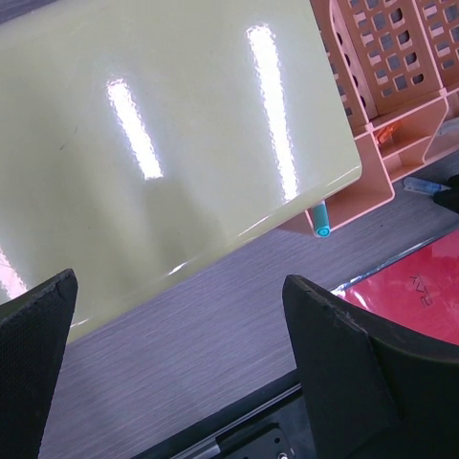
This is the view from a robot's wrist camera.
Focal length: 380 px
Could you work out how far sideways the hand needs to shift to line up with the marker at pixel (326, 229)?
0.117 metres to the right.
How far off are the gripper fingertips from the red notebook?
0.405 metres.
